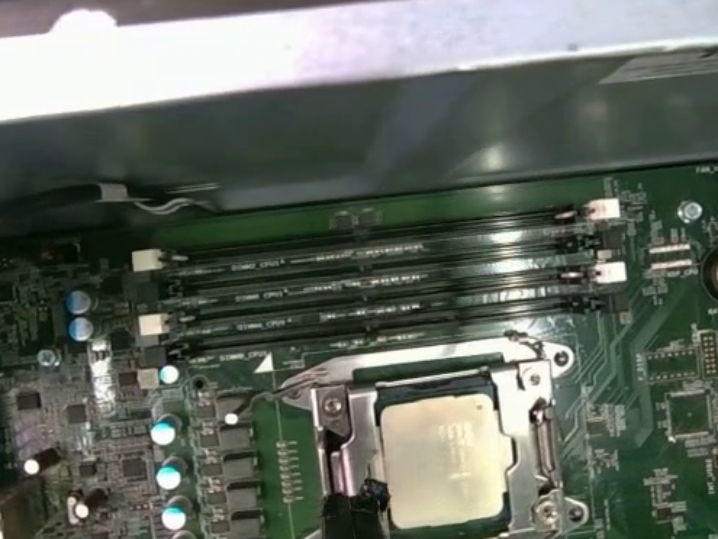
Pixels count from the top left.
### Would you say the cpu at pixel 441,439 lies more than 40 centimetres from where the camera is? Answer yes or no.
No.

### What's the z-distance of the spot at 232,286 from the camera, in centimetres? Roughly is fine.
The depth is 19 centimetres.

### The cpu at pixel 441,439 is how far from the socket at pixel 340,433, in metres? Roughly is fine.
That's roughly 0.03 metres.

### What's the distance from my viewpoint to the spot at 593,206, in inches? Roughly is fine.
I'd say 8 inches.

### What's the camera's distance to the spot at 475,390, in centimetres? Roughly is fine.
It's roughly 20 centimetres from the lens.

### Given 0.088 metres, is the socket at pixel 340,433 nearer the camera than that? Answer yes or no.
No.

